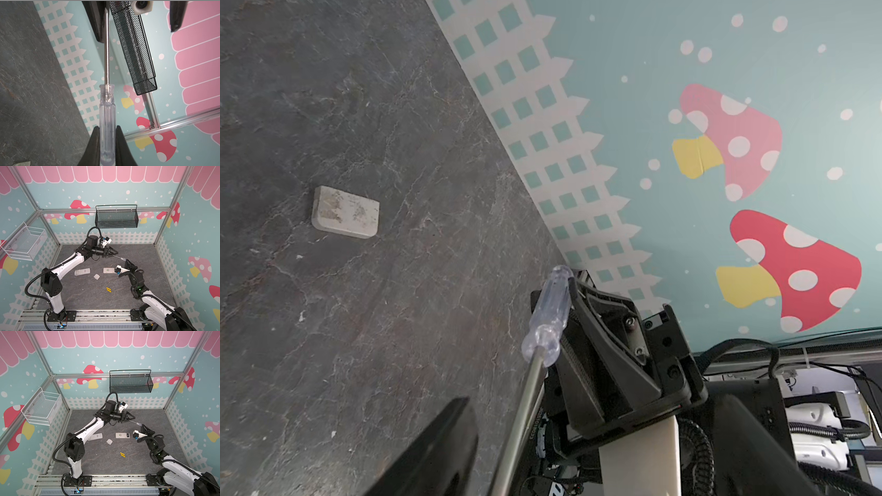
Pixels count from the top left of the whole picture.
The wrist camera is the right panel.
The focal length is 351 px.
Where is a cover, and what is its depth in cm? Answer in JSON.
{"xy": [345, 210], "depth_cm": 33.1}
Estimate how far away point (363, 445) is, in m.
0.309
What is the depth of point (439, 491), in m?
0.075
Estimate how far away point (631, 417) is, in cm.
19.7
